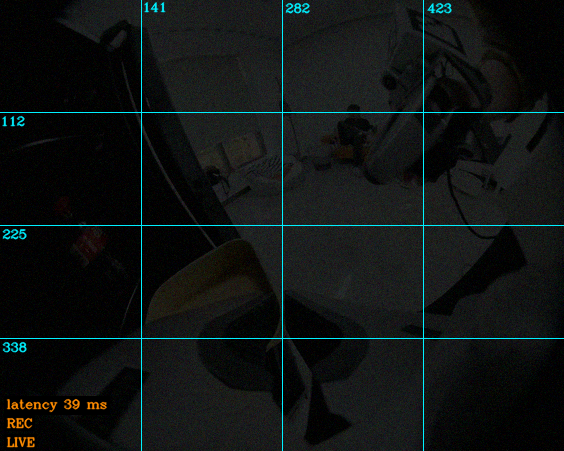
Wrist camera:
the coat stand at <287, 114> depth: 1.89 m
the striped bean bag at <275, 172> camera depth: 1.86 m
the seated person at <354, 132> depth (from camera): 1.56 m
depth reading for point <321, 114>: 2.03 m
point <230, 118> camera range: 1.79 m
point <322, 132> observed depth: 2.25 m
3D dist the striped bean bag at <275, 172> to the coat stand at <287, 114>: 1.17 m
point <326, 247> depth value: 0.93 m
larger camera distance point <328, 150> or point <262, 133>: Point <262, 133>
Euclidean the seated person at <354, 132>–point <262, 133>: 1.73 m
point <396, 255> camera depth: 0.70 m
